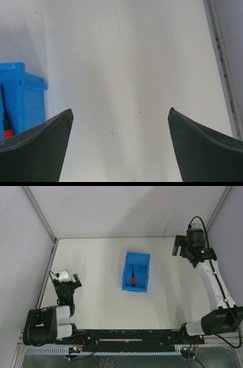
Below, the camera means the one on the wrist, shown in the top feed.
Question: Check the distance from my fingertips to the screwdriver at (4, 115).
Answer: around 37.1 cm

